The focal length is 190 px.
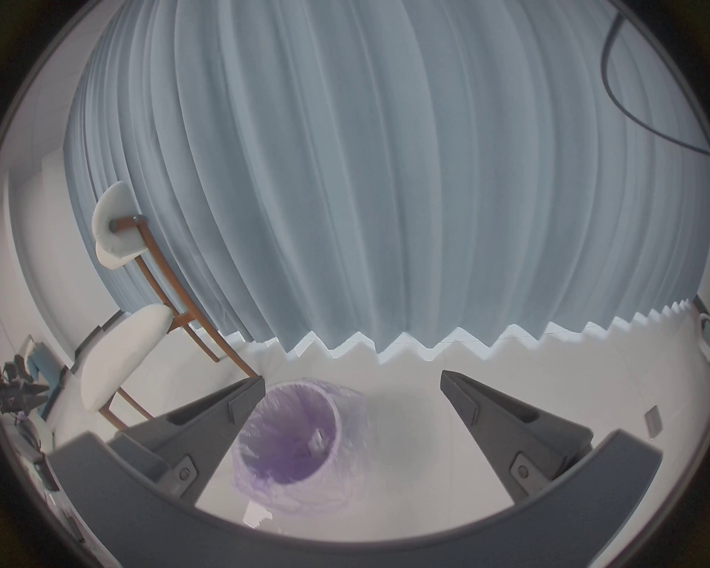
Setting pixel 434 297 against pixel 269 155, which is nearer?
pixel 269 155

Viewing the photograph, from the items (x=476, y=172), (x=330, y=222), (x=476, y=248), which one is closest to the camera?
(x=476, y=172)

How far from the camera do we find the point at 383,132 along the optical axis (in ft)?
1.108

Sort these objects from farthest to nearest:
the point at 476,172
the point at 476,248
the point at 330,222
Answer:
the point at 330,222, the point at 476,248, the point at 476,172

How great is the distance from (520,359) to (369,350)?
1.753 feet

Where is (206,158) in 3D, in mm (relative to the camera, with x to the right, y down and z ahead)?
(-401, -343, 373)

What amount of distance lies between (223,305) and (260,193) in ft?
1.613

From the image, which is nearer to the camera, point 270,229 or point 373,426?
point 373,426

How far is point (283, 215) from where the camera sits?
0.438 m

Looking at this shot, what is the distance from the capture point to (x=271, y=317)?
64.0 centimetres

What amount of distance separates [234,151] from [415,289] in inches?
25.62

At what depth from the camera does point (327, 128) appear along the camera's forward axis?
1.031 feet

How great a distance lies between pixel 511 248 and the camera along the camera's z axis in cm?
36.0

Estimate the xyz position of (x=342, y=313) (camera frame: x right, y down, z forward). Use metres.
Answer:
(-0.039, 0.095, 0.648)

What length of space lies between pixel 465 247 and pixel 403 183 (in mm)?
217

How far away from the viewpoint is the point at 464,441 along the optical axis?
14.75 inches

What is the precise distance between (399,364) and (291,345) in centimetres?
42.5

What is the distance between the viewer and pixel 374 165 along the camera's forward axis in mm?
361

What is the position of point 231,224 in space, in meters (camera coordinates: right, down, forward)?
(-0.354, -0.175, 0.479)

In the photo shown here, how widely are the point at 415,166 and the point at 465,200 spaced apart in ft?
0.447

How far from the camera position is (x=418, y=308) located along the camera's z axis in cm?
54.8

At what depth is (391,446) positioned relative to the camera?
41.9 cm
